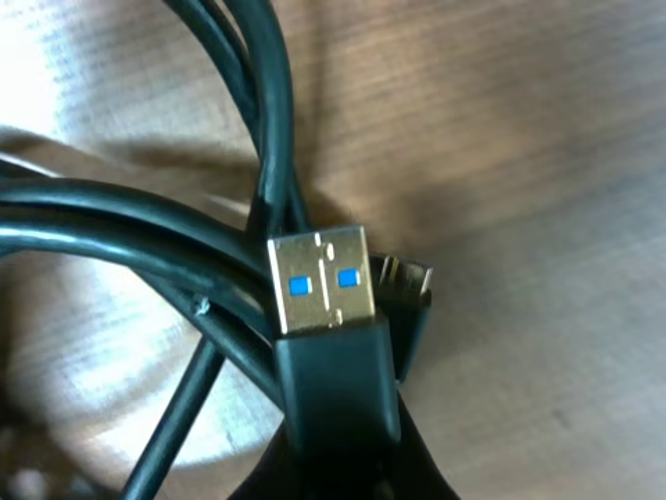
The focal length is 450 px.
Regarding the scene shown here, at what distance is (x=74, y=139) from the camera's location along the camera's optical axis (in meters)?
0.084

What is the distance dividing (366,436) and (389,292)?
29 mm

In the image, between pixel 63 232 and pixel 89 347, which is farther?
pixel 89 347

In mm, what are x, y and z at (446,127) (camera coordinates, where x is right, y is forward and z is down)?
(23, 90, -25)

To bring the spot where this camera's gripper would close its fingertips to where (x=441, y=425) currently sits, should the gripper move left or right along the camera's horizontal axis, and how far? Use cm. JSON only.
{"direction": "right", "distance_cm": 2.5}

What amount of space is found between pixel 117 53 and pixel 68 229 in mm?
33

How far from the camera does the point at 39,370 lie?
0.098 m

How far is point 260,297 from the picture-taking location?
2.97 inches

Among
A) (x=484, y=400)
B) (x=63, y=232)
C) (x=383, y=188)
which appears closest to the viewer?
(x=63, y=232)

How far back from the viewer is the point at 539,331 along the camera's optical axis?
0.352 feet

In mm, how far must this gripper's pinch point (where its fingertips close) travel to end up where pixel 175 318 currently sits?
41

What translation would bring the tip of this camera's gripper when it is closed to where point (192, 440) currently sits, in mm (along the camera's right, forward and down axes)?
(-36, 13, 11)

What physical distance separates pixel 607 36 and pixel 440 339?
72 mm

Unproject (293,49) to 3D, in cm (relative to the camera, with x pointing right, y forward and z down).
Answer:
(-0.7, 8.3, -3.7)

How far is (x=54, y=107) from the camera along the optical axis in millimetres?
82

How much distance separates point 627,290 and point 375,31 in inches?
3.34

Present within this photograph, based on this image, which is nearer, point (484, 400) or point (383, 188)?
point (383, 188)

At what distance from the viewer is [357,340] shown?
0.065 meters

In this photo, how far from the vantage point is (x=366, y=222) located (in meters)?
0.094

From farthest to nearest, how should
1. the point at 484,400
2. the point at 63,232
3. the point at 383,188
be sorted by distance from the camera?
the point at 484,400
the point at 383,188
the point at 63,232

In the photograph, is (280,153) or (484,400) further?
(484,400)

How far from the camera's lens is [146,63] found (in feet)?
0.266

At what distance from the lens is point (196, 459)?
0.109 metres

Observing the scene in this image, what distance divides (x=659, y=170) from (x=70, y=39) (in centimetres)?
12.1

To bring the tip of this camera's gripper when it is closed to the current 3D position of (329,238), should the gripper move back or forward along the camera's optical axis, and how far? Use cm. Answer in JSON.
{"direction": "back", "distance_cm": 2.8}

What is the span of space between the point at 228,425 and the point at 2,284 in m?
0.056

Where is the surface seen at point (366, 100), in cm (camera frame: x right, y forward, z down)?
(0.7, 8.7, -2.9)
